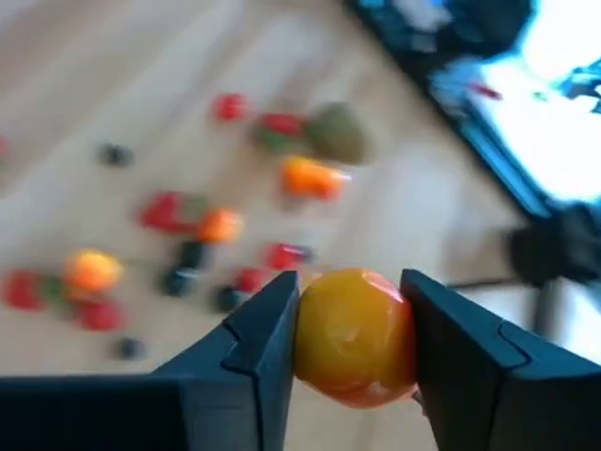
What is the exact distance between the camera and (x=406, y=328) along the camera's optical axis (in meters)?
0.09

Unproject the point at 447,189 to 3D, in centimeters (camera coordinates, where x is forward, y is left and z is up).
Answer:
(52.8, -19.4, 4.7)

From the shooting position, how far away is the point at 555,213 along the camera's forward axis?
1.728ft

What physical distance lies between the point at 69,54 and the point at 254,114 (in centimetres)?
15.1

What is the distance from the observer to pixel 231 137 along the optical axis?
362 millimetres

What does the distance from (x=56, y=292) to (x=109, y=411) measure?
26.6cm

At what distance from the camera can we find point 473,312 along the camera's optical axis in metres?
0.08

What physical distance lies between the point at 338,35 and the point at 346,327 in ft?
1.51

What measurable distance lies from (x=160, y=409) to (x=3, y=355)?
271 millimetres

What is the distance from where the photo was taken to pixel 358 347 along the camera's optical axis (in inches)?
3.36

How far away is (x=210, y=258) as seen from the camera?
32.8 cm

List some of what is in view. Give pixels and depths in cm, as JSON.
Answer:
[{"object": "round orange-yellow fruit", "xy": [352, 338], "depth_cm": 8.6}]

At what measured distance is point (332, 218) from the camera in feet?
1.33

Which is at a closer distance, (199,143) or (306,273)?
(199,143)

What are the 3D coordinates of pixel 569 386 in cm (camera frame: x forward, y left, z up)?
(4.4, -3.0, -1.8)

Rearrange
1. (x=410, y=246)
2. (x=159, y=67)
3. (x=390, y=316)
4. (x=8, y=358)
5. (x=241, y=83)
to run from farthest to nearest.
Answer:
(x=410, y=246) > (x=241, y=83) > (x=159, y=67) > (x=8, y=358) > (x=390, y=316)

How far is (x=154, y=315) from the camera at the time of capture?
0.968 feet

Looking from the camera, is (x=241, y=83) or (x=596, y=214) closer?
(x=241, y=83)
